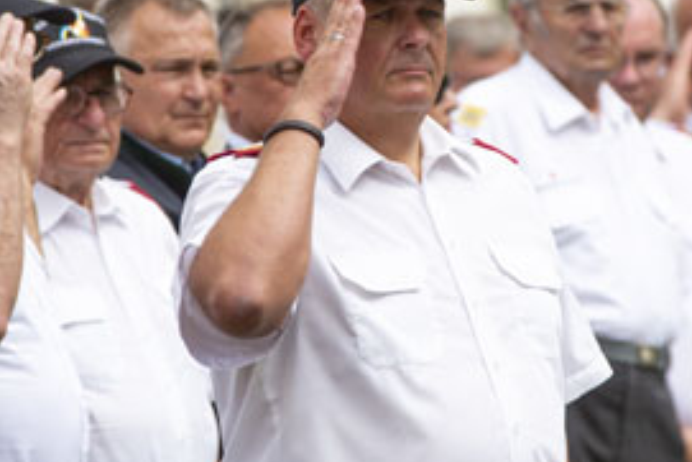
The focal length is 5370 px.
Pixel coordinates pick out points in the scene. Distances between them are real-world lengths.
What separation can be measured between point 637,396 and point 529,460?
4.59 meters

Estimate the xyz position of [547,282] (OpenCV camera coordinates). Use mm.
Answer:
(362, 92, 9643)

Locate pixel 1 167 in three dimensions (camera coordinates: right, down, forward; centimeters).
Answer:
(-69, -13, 1083)

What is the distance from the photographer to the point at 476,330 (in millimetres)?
9328

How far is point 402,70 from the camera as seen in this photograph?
945 cm

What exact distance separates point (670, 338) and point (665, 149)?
1070mm

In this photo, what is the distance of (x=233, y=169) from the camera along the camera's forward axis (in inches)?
369

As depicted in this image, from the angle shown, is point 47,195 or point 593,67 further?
point 593,67

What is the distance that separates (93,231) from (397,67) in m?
2.80

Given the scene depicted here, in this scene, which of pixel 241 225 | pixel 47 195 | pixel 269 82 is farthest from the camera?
pixel 269 82

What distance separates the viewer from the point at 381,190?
9480 mm

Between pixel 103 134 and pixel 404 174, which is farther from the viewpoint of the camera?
pixel 103 134

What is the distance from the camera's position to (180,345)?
39.7 feet

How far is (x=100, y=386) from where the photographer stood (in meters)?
11.5

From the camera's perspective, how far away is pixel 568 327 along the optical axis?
10.1 metres

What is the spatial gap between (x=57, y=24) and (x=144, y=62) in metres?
1.75

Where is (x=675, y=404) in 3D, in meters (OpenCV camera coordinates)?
(0.88, 0.46, 14.32)

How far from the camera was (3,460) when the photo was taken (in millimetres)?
11154

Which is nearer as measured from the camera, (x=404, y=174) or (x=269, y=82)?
(x=404, y=174)

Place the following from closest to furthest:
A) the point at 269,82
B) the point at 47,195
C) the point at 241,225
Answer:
the point at 241,225
the point at 47,195
the point at 269,82

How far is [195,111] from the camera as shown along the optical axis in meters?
14.1

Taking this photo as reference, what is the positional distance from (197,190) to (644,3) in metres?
7.44

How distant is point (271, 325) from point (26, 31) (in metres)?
2.88
